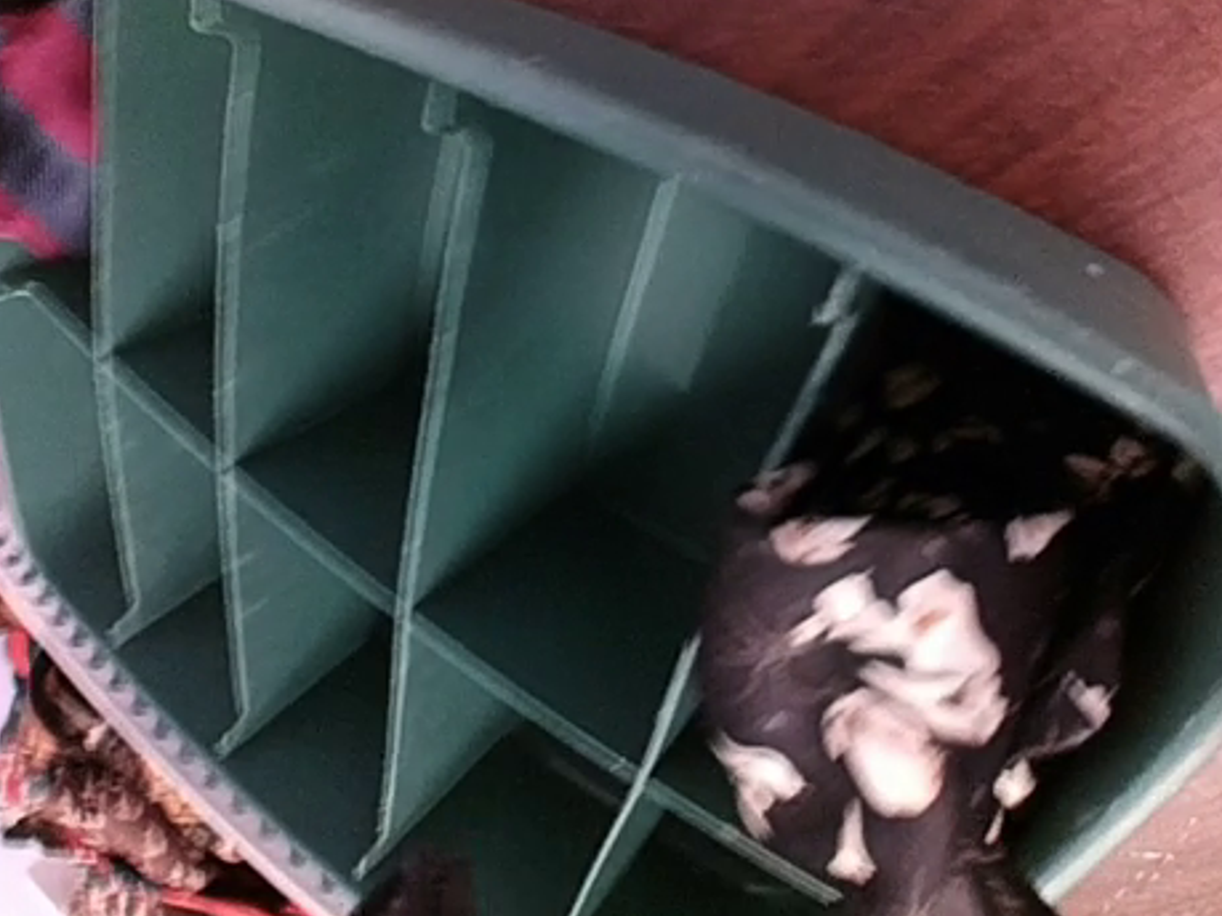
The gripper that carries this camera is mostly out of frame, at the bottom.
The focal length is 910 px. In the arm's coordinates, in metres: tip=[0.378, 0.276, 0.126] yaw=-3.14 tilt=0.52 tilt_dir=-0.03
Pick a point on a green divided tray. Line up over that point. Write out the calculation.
Green divided tray: pixel (504, 347)
Going straight down, the gripper lands at: (820, 719)
Offset right in the picture ≈ -0.073 m
Offset up in the picture ≈ 0.035 m
Picture right, in the arm's axes = (cos(yaw), sin(yaw)) = (cos(-3.14), sin(-3.14)) = (-1.000, -0.002)
Picture up, in the arm's axes = (-sin(yaw), cos(yaw)) = (0.002, -1.000)
Move = offset right × picture right + offset up × picture up = -0.073 × (-1.000, -0.002) + 0.035 × (0.002, -1.000) = (0.073, -0.035) m
Goal = tip + move = (0.378, 0.276) + (0.073, -0.035) = (0.451, 0.241) m
Length of the move = √(0.073² + (-0.035)²) = 0.081 m
Lined up to begin with (within 0.02 m)? 0.081 ≥ 0.02, so no
